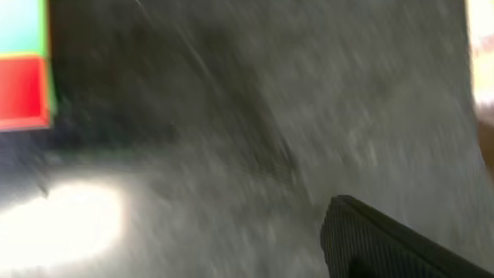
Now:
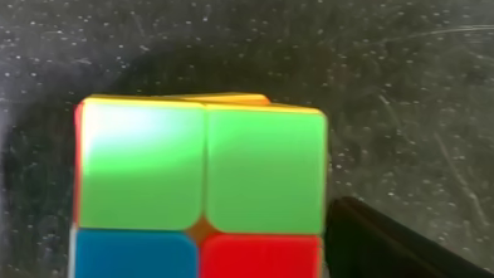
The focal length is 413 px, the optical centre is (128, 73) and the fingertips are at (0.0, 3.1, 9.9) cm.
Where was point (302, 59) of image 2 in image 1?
out of view
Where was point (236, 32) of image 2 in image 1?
out of view
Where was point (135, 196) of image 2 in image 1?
out of view
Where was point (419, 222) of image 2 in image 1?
[165, 78]
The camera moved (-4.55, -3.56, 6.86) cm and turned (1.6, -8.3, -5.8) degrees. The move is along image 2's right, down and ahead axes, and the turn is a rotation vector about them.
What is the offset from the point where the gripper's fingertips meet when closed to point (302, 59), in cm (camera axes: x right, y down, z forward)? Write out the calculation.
Same point in image 1: out of view, so can't triangulate
Depth ≈ 13.2 cm
Right of the camera = (x - centre x) × depth / focal length = (302 - 128) × 13.2 / 413 = 5.6 cm
Down from the camera = (y - centre y) × depth / focal length = (59 - 73) × 13.2 / 413 = -0.4 cm
Offset = (right, down, depth) - fingertips = (5.6, -0.4, 13.2) - (0.0, 3.1, 9.9) = (5.6, -3.5, 3.3) cm
Between the fingers? no
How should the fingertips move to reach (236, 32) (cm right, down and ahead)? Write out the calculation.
Same point in image 1: out of view, so can't triangulate
Depth ≈ 13.1 cm
Right of the camera = (x - centre x) × depth / focal length = (236 - 128) × 13.1 / 413 = 3.4 cm
Down from the camera = (y - centre y) × depth / focal length = (32 - 73) × 13.1 / 413 = -1.3 cm
Offset = (right, down, depth) - fingertips = (3.4, -1.3, 13.1) - (0.0, 3.1, 9.9) = (3.4, -4.4, 3.2) cm
Between the fingers? no
